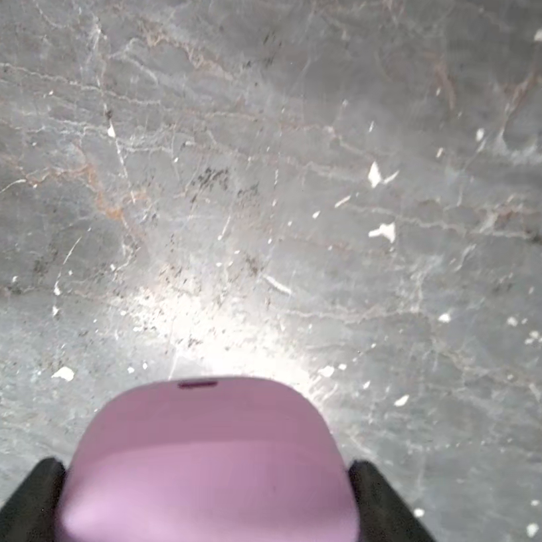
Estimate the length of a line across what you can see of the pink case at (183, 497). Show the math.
Physical size ≈ 5.5 cm
Edge pixels: (61, 497), (353, 497)
Apparent size = 353 - 61 = 292 px
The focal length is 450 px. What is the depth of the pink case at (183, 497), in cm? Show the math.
Depth = focal length × physical size / apparent size = 450 × 5.5 / 292 = 8.5 cm
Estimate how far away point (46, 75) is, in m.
0.228
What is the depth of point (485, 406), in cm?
20.9
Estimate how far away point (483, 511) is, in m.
0.222
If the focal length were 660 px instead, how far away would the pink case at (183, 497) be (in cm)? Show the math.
Depth = focal length × physical size / apparent size = 660 × 5.5 / 292 = 12.4 cm
